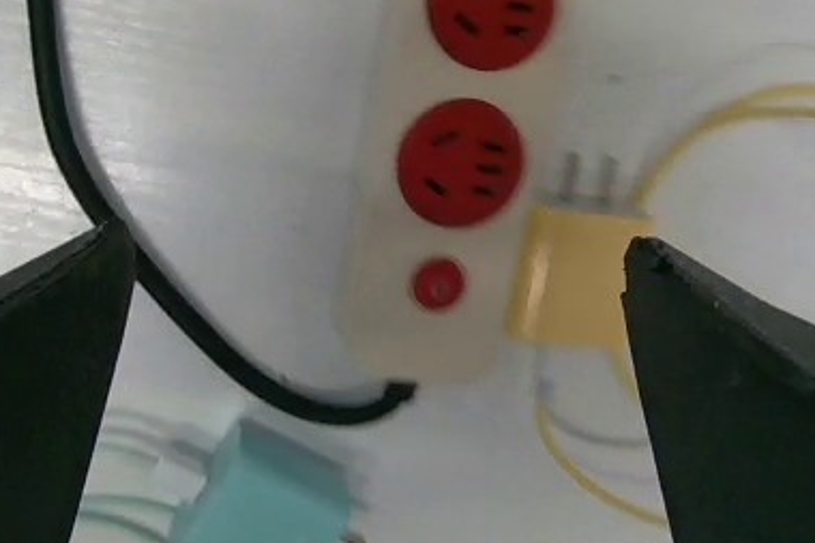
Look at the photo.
To pass between the teal charger plug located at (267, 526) and the beige power strip without going around either, which side of the beige power strip should the fingers skim past, left or right?
Answer: left
If someone named the wrong side of the teal charger plug for the beige power strip from the camera's view, which side would the error say: right or left?
Answer: left
In standard image coordinates, where y grows downward, which of the beige power strip or the teal charger plug has the larger y value?
Answer: the teal charger plug
